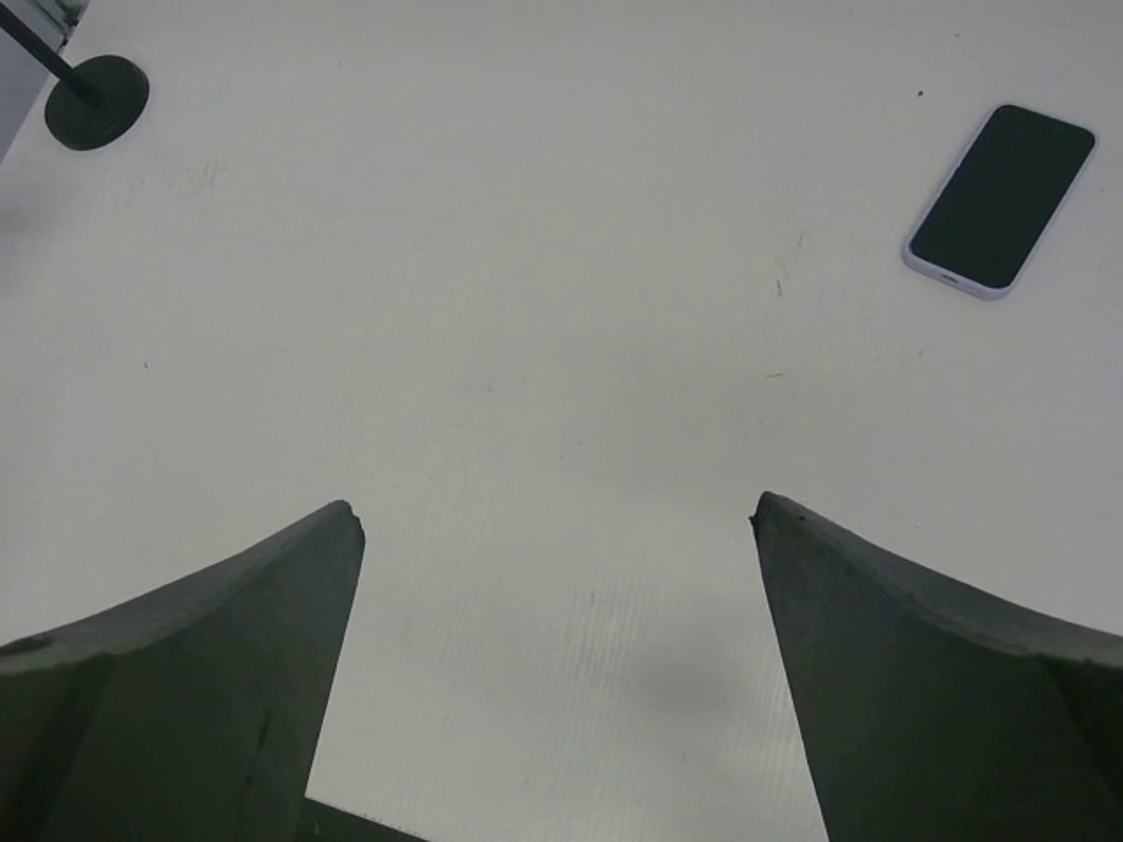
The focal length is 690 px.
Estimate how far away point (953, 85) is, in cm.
51.4
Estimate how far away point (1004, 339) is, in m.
0.446
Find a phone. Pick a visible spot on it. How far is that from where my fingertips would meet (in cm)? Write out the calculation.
Where the fingertips would meet: at (557, 511), depth ≈ 14.9 cm
Phone: at (972, 241), depth ≈ 46.5 cm
Ahead = object depth - fingertip depth = 46.5 - 14.9 = 31.6 cm
Right of the fingertips ≈ 28.2 cm
Down from the fingertips ≈ -14.7 cm
Straight-line distance = sqrt(ahead^2 + right^2 + down^2) = sqrt(31.6^2 + 28.2^2 + (-14.7)^2) = 44.8 cm
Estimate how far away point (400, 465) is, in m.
0.505
